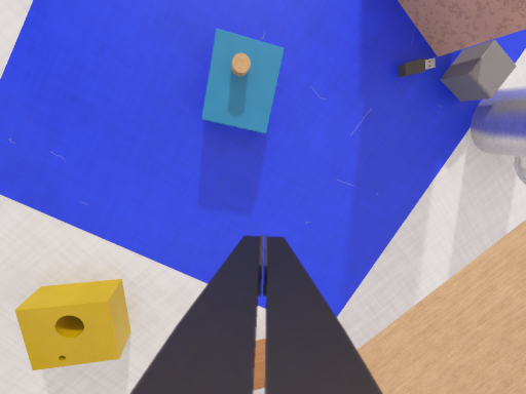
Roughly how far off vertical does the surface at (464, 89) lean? around 0°
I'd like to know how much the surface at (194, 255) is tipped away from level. around 0°
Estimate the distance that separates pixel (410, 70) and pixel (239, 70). around 6.3 inches
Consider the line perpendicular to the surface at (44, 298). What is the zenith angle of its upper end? around 90°
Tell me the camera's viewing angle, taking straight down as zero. around 17°
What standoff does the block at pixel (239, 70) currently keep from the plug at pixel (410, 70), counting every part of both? around 4.5 inches
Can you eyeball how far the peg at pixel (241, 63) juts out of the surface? around 0.5 inches
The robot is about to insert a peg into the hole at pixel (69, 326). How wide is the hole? around 0.9 inches
